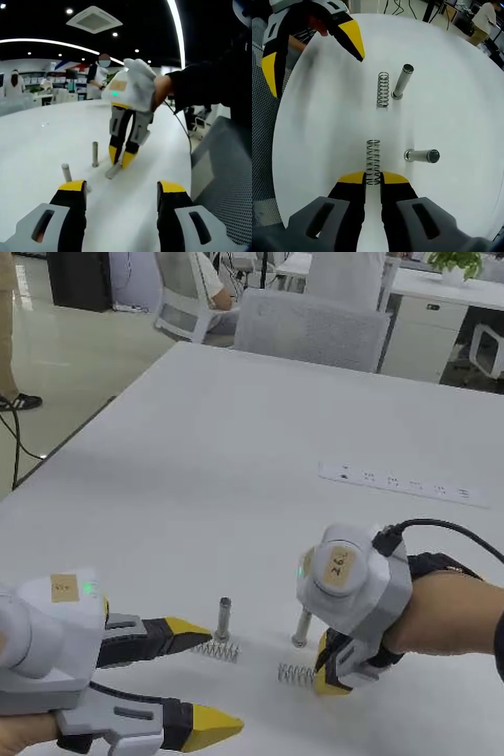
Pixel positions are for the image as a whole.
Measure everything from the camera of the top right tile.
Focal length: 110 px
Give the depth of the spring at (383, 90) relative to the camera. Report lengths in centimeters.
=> Approximately 15.5 cm.
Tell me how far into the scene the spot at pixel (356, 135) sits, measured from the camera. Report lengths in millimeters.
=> Approximately 139 mm.
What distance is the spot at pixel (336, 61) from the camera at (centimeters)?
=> Looks like 16.7 cm.
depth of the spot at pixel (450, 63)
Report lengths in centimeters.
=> I'd estimate 19.8 cm.
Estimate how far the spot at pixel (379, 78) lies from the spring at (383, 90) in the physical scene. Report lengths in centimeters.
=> They're about 2.2 cm apart.
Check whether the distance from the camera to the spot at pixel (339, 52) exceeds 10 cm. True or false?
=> True.
